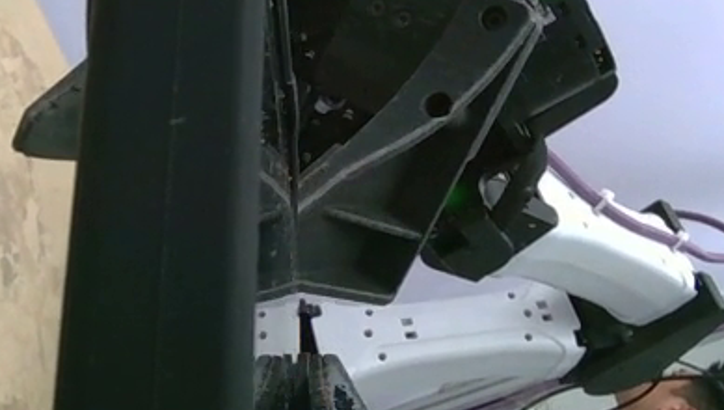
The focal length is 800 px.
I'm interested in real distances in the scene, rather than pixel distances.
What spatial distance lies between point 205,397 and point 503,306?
0.536m

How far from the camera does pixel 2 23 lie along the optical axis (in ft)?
2.036

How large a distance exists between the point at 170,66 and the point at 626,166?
2.631 feet

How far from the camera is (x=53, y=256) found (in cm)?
55.7

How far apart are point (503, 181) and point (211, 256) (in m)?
0.326

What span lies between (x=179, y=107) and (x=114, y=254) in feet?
0.044

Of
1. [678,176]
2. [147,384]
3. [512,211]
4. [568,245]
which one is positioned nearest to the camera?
[147,384]

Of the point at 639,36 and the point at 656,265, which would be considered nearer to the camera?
the point at 656,265

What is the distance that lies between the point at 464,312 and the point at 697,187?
38.1cm

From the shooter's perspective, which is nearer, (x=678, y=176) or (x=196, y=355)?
(x=196, y=355)

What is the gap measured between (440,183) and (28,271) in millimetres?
366

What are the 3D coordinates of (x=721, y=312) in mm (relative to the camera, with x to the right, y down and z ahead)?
(231, 70, 529)

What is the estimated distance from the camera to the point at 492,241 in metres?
0.379

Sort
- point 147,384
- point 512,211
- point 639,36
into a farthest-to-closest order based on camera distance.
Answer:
point 639,36, point 512,211, point 147,384

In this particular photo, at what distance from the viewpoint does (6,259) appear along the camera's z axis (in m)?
0.495

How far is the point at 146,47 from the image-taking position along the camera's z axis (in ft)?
0.220

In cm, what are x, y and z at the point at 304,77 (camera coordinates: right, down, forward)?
(-2.1, -4.4, 27.9)

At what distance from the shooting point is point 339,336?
53.8 cm

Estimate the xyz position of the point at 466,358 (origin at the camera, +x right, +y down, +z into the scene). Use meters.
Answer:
(0.070, 0.106, 0.551)

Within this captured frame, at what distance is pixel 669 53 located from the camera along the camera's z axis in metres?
0.780

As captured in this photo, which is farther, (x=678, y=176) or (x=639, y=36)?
(x=678, y=176)

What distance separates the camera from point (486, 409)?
2.440 ft

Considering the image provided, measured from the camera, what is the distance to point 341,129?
0.276 metres
